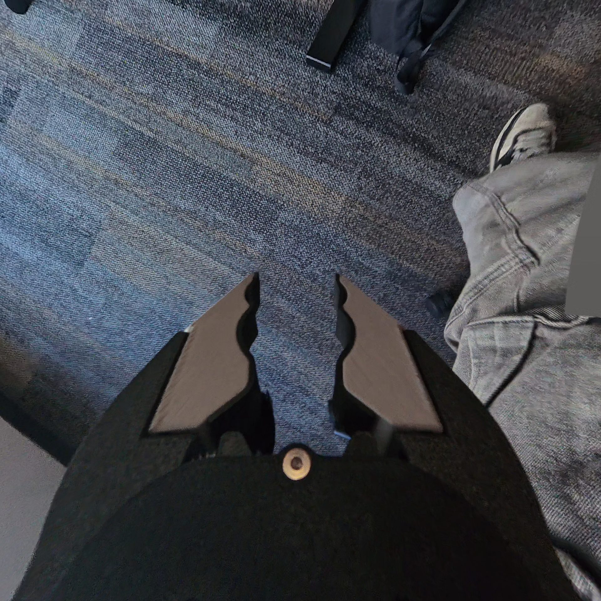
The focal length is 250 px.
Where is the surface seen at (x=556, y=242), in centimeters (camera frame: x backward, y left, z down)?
(-17.9, -18.2, -4.1)

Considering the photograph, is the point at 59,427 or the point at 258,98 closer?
the point at 258,98

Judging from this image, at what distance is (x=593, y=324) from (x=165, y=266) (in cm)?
87.0

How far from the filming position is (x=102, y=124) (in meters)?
0.80

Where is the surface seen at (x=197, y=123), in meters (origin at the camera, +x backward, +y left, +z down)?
(-0.749, 0.304, -0.526)

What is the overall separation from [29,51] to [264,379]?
1326mm

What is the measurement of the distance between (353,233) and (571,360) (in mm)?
565

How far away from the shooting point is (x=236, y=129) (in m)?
0.73

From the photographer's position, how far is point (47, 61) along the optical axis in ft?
2.71

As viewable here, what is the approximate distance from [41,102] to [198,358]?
4.274 feet

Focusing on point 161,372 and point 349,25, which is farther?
point 349,25

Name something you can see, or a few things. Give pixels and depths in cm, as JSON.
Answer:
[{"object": "pale shoe", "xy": [523, 136], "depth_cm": 54.7}, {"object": "hanging dark strap", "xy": [413, 61], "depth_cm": 63.7}]

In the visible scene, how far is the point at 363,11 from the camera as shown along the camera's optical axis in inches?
26.29

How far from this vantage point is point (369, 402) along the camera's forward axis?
68mm

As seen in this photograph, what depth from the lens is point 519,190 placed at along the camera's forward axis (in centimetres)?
25.1

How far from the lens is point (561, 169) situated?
0.750 ft

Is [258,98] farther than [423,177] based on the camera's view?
Yes

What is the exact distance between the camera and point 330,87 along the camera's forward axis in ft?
2.25
